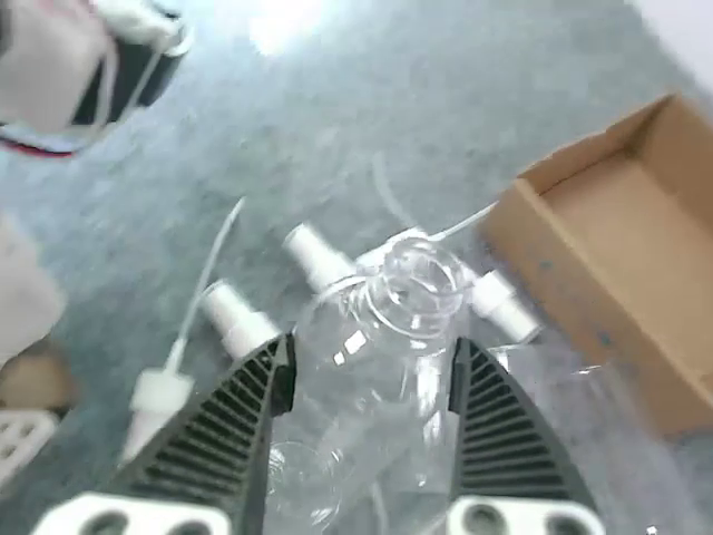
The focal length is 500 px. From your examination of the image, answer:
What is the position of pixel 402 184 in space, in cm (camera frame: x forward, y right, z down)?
(34.2, 2.4, -5.7)

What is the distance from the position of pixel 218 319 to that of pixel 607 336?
21.6cm

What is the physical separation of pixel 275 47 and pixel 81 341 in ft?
0.805

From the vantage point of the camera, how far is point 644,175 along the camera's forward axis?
387 millimetres

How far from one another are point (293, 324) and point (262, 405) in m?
0.180

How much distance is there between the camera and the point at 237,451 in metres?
0.090

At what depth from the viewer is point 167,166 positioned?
1.021ft

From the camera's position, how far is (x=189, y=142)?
0.322 metres

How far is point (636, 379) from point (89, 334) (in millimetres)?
294

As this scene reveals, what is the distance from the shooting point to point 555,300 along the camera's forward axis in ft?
1.001

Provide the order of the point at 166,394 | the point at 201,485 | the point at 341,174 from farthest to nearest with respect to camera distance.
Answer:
1. the point at 341,174
2. the point at 166,394
3. the point at 201,485

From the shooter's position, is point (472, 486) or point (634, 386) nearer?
point (472, 486)

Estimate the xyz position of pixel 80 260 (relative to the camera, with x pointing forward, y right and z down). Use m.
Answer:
(0.275, -0.156, -0.004)

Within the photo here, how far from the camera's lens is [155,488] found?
0.080 m

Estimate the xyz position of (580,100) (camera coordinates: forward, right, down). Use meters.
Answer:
(0.412, 0.175, -0.137)

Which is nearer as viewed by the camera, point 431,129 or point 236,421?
point 236,421

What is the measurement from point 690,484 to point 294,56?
1.219ft

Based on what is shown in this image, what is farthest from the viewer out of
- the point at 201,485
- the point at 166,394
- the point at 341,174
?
the point at 341,174

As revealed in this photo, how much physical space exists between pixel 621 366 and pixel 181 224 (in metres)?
0.266

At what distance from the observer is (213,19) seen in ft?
1.234

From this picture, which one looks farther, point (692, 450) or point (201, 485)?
point (692, 450)

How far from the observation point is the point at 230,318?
25.9 centimetres

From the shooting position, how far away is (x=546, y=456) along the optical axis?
0.295 feet
